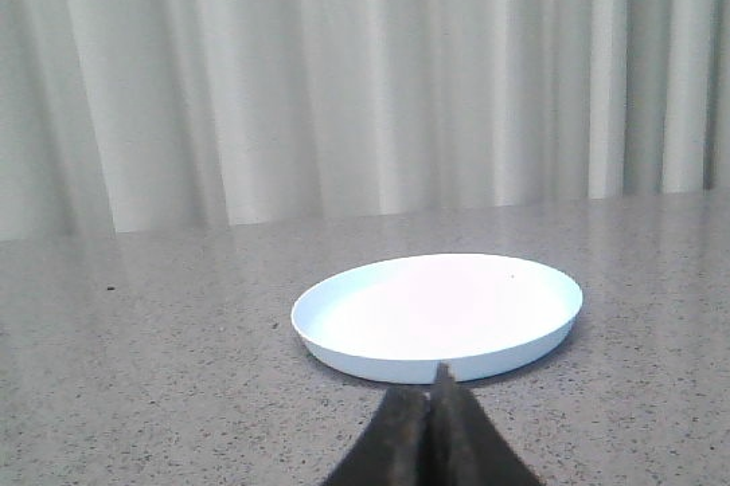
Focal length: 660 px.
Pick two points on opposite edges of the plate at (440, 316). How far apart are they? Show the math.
Real span: about 17.3 cm
Edge pixels: (294, 327), (580, 309)
Span in pixels = sqrt((580 - 294)^2 + (327 - 309)^2) = 287 px
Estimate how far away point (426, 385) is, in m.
0.352
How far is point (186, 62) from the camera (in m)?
0.706
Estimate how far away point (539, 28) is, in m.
0.708
